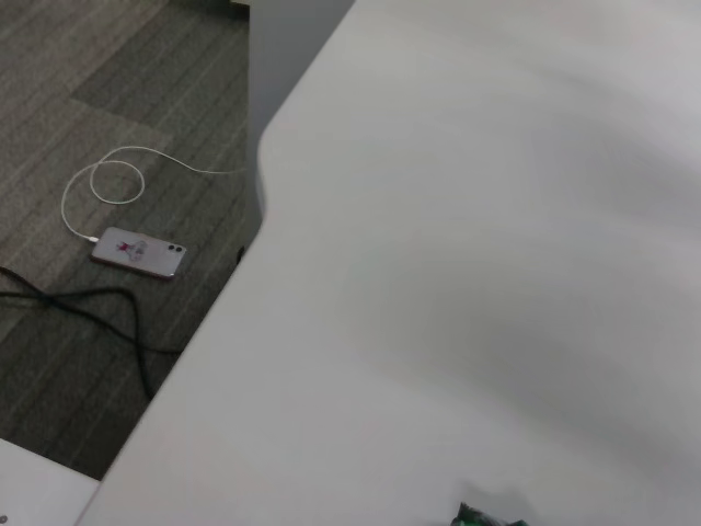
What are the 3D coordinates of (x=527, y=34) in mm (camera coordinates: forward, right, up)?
(402, 102, 138)

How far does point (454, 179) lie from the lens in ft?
1.035

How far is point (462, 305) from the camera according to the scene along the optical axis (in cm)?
27.1

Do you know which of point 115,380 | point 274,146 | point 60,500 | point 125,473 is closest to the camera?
point 125,473

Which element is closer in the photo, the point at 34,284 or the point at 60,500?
the point at 60,500

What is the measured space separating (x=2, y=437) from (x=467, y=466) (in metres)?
0.893

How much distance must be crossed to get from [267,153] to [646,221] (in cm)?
18.2

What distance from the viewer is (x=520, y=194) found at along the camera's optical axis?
0.316 m

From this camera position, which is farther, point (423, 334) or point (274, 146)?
point (274, 146)

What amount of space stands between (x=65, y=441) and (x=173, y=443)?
82.3 centimetres

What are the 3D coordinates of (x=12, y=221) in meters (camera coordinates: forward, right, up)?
(1.159, -0.597, 0.074)

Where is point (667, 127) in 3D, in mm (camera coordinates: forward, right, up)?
(366, 169, 75)

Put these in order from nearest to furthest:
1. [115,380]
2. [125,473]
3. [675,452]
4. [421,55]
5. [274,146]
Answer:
1. [125,473]
2. [675,452]
3. [274,146]
4. [421,55]
5. [115,380]

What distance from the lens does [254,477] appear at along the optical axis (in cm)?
21.5

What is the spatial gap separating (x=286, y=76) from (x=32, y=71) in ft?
2.795

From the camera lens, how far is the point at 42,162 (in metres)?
1.255

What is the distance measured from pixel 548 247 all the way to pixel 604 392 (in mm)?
71

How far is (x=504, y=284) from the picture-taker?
28.1 cm

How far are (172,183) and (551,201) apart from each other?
106.3cm

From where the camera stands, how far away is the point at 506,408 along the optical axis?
0.804ft

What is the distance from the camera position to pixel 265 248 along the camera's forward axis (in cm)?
27.3

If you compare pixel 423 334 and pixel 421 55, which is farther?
pixel 421 55

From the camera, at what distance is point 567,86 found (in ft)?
1.234
